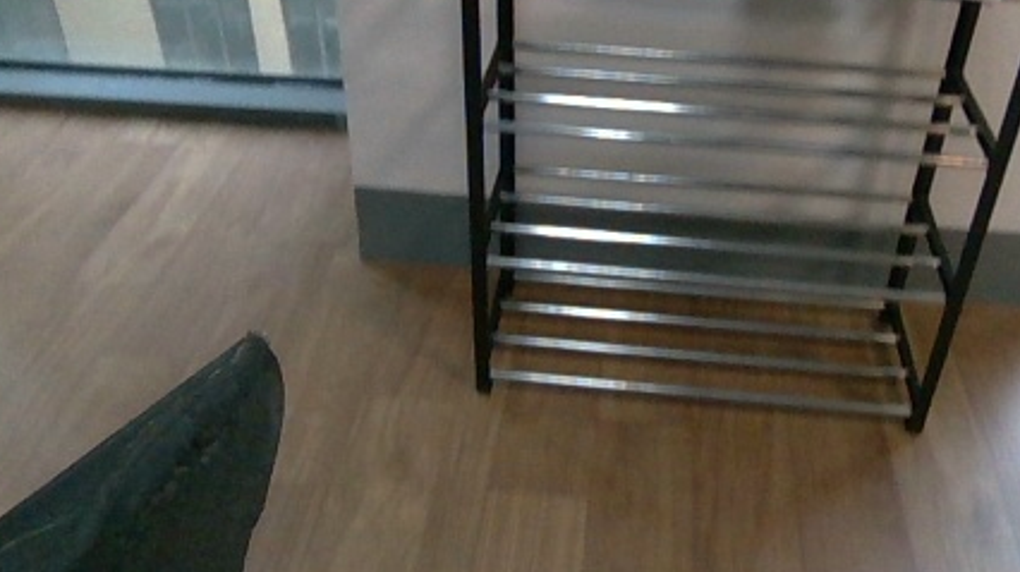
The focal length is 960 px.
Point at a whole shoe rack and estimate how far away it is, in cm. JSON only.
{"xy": [628, 274], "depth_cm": 112.9}
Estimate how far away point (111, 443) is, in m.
0.080
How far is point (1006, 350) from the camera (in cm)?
110.1
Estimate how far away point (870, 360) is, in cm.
106.4
